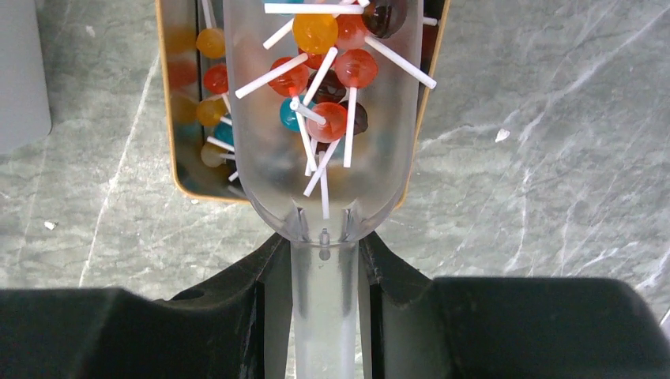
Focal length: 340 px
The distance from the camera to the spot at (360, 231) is 4.8 in.
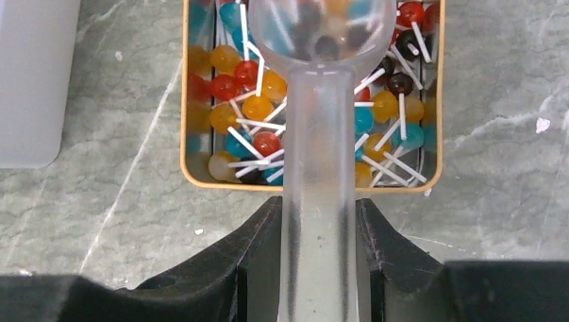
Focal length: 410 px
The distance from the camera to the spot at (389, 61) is 8.3 in.
